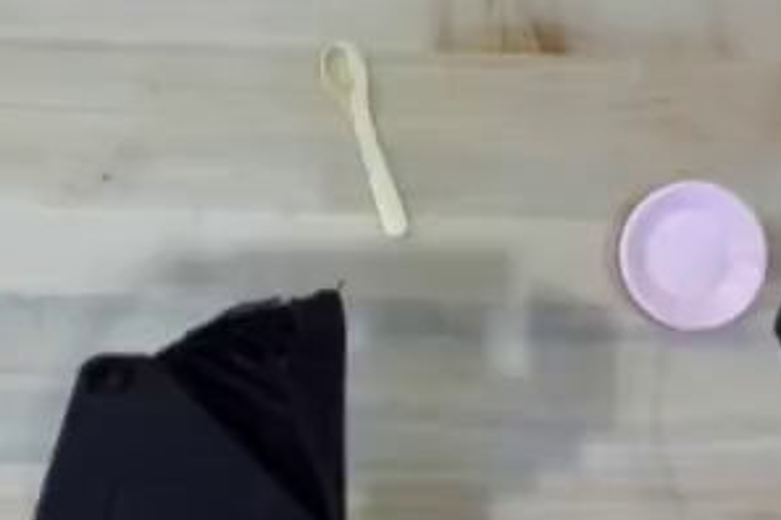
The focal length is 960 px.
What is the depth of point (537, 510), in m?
0.512
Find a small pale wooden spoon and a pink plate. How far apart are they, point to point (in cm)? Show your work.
Small pale wooden spoon: pixel (345, 80), depth ≈ 52.0 cm
Pink plate: pixel (690, 240), depth ≈ 51.5 cm
Offset in the image plane ≈ 20.5 cm
Depth offset = 52.0 − 51.5 = 0.5 cm
Straight-line distance = √(offset in the image plane² + depth offset²) = √(20.5² + 0.5²) = 20.5 cm
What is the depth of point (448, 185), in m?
0.518
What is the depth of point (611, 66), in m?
0.525
